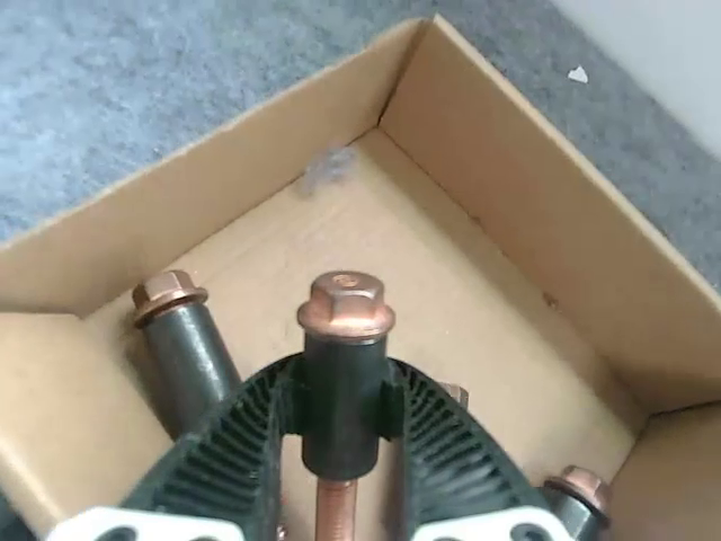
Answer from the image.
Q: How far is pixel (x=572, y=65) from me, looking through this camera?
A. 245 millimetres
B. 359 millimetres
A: A. 245 millimetres
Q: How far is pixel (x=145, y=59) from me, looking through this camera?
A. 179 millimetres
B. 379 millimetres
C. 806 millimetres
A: A. 179 millimetres
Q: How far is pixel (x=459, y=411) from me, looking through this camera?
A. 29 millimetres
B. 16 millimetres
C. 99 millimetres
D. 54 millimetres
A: C. 99 millimetres
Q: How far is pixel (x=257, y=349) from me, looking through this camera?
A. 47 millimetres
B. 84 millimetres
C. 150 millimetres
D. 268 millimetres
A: C. 150 millimetres
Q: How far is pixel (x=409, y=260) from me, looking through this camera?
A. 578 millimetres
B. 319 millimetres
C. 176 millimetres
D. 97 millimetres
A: C. 176 millimetres
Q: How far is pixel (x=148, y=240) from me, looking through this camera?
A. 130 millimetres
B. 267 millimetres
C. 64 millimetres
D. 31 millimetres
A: A. 130 millimetres
